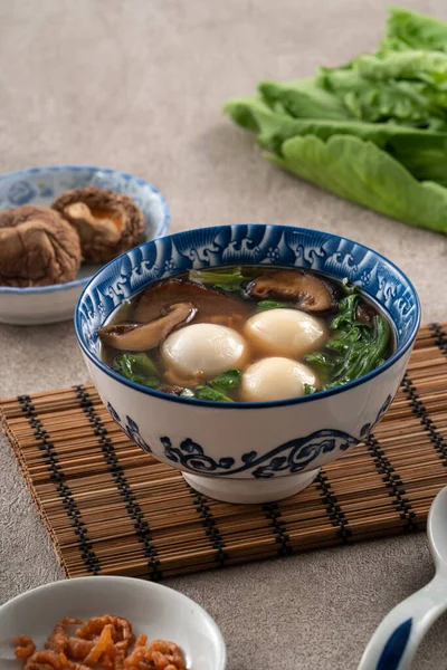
**Question:** If I'm looking through this camera, how far away is the blue and white porcelain bowl seen at x=249, y=428 (m)? Use a full sentence.
**Answer:** From the viewpoint of this photo, the blue and white porcelain bowl seen at x=249, y=428 is 0.606 metres away.

**Question:** Check which of the sliced shiitake mushroom seen at x=186, y=295 and the dried shiitake mushroom seen at x=102, y=221 is farther from the camera. Use a full sentence.
**Answer:** Of the sliced shiitake mushroom seen at x=186, y=295 and the dried shiitake mushroom seen at x=102, y=221, the camera is farther from the dried shiitake mushroom.

**Question:** What's the camera depth reading for the bowl of soup seen at x=246, y=351 (m)? Use a full sentence.
**Answer:** The bowl of soup seen at x=246, y=351 appears at a camera distance of 0.670 metres.

**Question:** Which of point x=236, y=308 and point x=215, y=75 is the camera farther from? Use a full sentence.
**Answer:** Of point x=236, y=308 and point x=215, y=75, the more remote from the camera is point x=215, y=75.

**Question:** How far away does point x=231, y=324 sit from the point where this was shot (m)? Use a full sentence.
**Answer:** The distance between the lens and point x=231, y=324 is 0.689 metres.

**Question:** Find the depth of point x=408, y=235. (in m) Use a full sentence.
**Answer:** The camera sees point x=408, y=235 at a depth of 0.941 metres.

**Question:** Please give distance of the dried shiitake mushroom seen at x=102, y=221 from the bowl of soup seen at x=246, y=351. (in m) Use a full sentence.
**Answer:** A string stretched from the dried shiitake mushroom seen at x=102, y=221 to the bowl of soup seen at x=246, y=351 would measure 0.260 metres.

**Question:** how far away is the blue and white porcelain bowl seen at x=249, y=428 from the sliced shiitake mushroom seen at x=186, y=295
(in m) Use a full sentence.
**Answer:** The segment joining the sliced shiitake mushroom seen at x=186, y=295 and the blue and white porcelain bowl seen at x=249, y=428 has a length of 0.110 metres.

